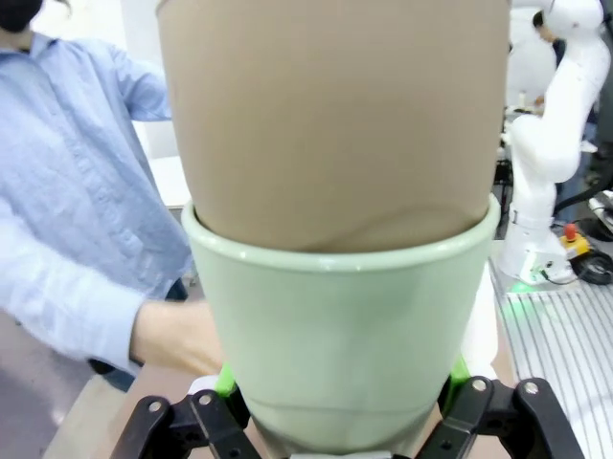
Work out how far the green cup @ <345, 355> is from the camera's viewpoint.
70 millimetres
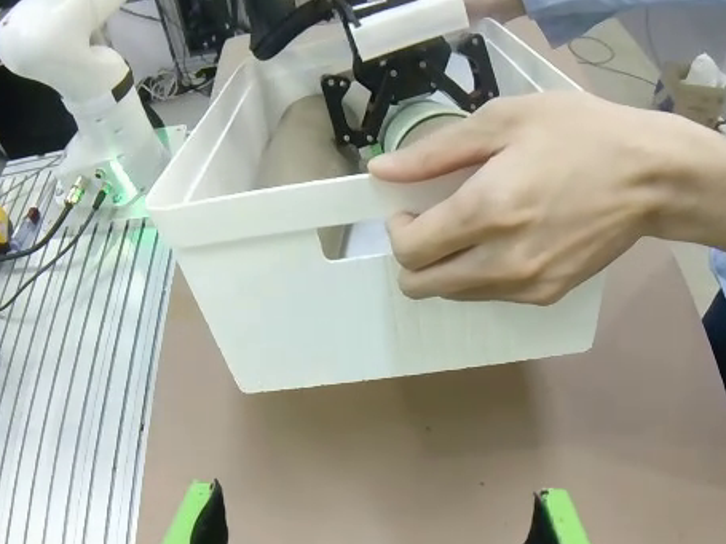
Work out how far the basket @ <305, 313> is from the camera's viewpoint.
339 millimetres
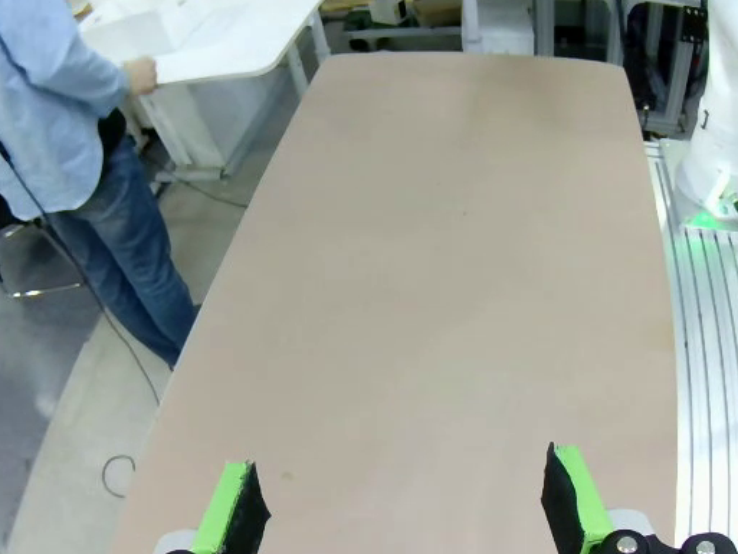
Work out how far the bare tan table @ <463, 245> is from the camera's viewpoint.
676 millimetres
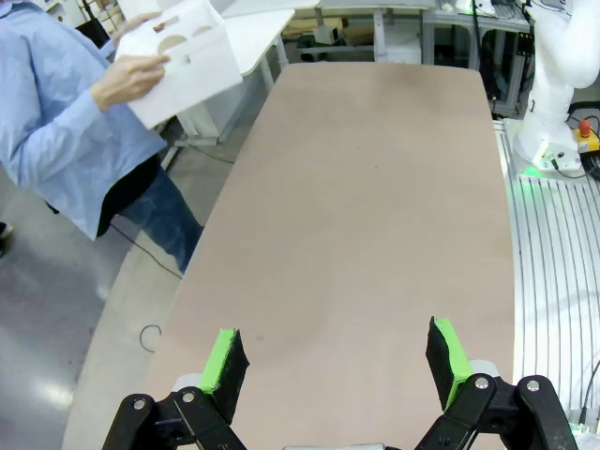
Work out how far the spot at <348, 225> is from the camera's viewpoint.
630 millimetres
